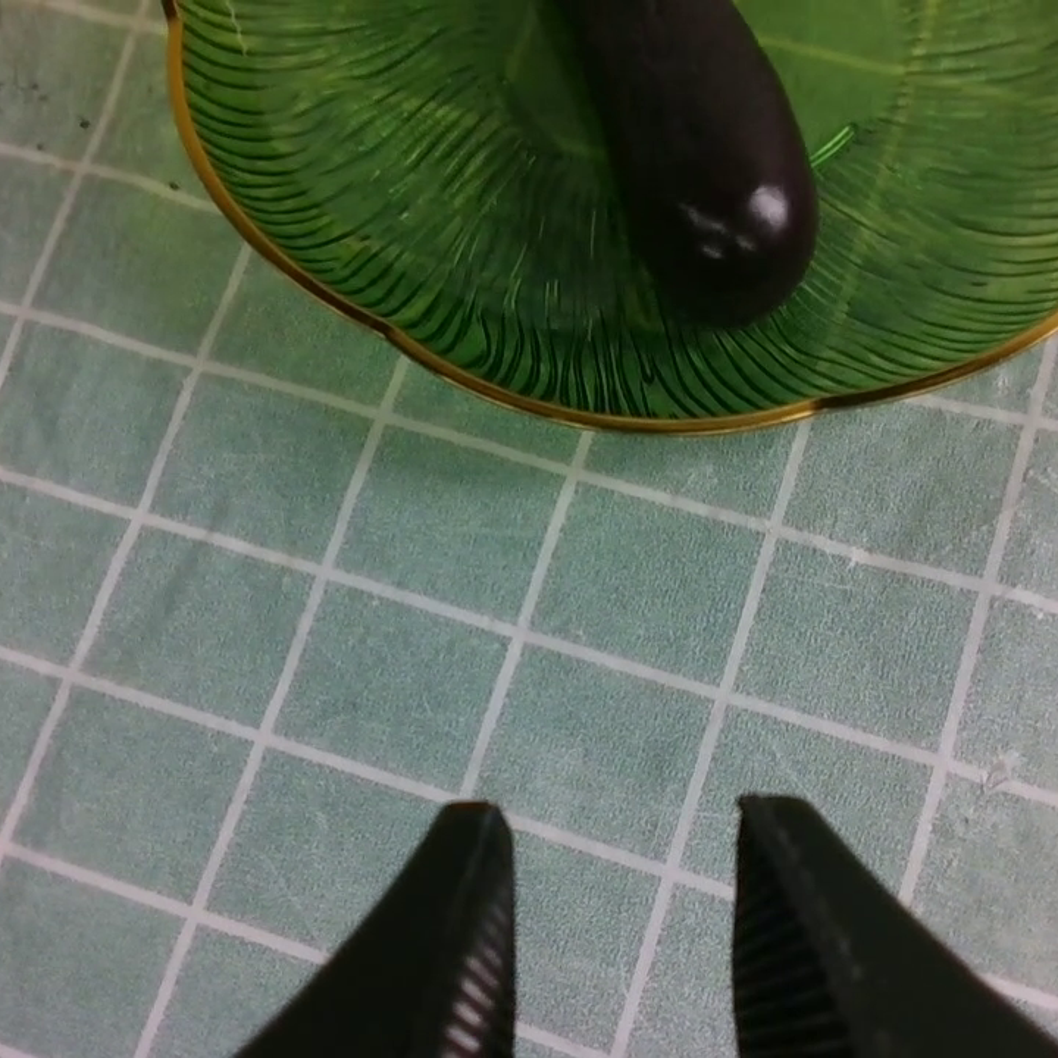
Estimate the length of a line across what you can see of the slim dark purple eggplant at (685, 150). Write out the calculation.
Physical span ~ 4.0 cm
Endpoints: (614, 174), (793, 116)
Span in the image = sqrt((793 - 614)**2 + (174 - 116)**2) = 188 px
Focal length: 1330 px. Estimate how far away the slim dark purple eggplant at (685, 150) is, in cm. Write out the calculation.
Depth = focal length * physical span / span in the image = 1330 * 4.0 / 188 = 28.3 cm
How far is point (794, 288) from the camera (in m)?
0.298
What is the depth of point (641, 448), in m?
0.306
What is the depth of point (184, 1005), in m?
0.283
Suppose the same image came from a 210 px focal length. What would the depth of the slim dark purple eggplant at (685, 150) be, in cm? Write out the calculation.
Depth = focal length * physical span / span in the image = 210 * 4.0 / 188 = 4.5 cm
